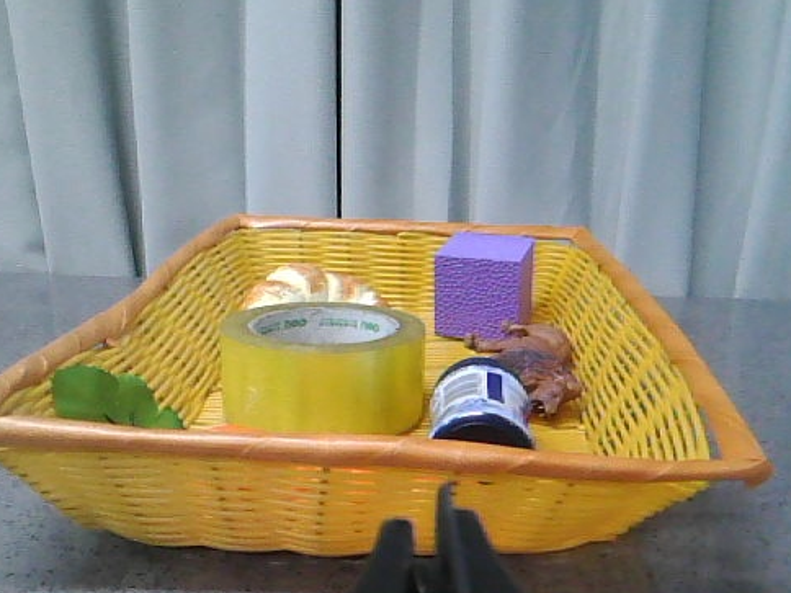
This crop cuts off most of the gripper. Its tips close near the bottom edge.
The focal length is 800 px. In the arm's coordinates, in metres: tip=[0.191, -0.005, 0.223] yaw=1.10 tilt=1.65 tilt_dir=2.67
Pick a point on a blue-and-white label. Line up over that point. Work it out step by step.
Blue-and-white label: at (481, 404)
Where the gripper would land: below the picture
Gap right in the picture ~ 0.022 m
Gap up in the picture ~ 0.218 m
Picture right, in the arm's axes = (cos(yaw), sin(yaw)) = (cos(1.10), sin(1.10)) = (0.454, 0.891)
Picture up, in the arm's axes = (-sin(yaw), cos(yaw)) = (-0.891, 0.454)
Move = gap right * picture right + gap up * picture up = 0.022 * (0.454, 0.891) + 0.218 * (-0.891, 0.454) = (-0.184, 0.119) m
Goal = tip + move = (0.191, -0.005) + (-0.184, 0.119) = (0.007, 0.114) m
Length of the move = sqrt((-0.184)**2 + 0.119**2) = 0.219 m
Already lined up (within 0.02 m)? 0.219 >= 0.02, so no
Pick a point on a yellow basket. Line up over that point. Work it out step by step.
Yellow basket: at (339, 482)
Where the gripper would land: below the picture
Gap right in the picture ~ -0.032 m
Gap up in the picture ~ 0.151 m
Picture right, in the arm's axes = (cos(yaw), sin(yaw)) = (cos(1.10), sin(1.10)) = (0.454, 0.891)
Picture up, in the arm's axes = (-sin(yaw), cos(yaw)) = (-0.891, 0.454)
Move = gap right * picture right + gap up * picture up = -0.032 * (0.454, 0.891) + 0.151 * (-0.891, 0.454) = (-0.149, 0.040) m
Goal = tip + move = (0.191, -0.005) + (-0.149, 0.040) = (0.042, 0.035) m
Length of the move = sqrt((-0.149)**2 + 0.040**2) = 0.154 m
Already lined up (within 0.02 m)? 0.154 >= 0.02, so no
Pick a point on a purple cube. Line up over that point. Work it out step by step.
Purple cube: at (484, 281)
Where the gripper would land: below the picture
Gap right in the picture ~ 0.039 m
Gap up in the picture ~ 0.429 m
Picture right, in the arm's axes = (cos(yaw), sin(yaw)) = (cos(1.10), sin(1.10)) = (0.454, 0.891)
Picture up, in the arm's axes = (-sin(yaw), cos(yaw)) = (-0.891, 0.454)
Move = gap right * picture right + gap up * picture up = 0.039 * (0.454, 0.891) + 0.429 * (-0.891, 0.454) = (-0.365, 0.230) m
Goal = tip + move = (0.191, -0.005) + (-0.365, 0.230) = (-0.174, 0.225) m
Length of the move = sqrt((-0.365)**2 + 0.230**2) = 0.431 m
Already lined up (within 0.02 m)? 0.431 >= 0.02, so no
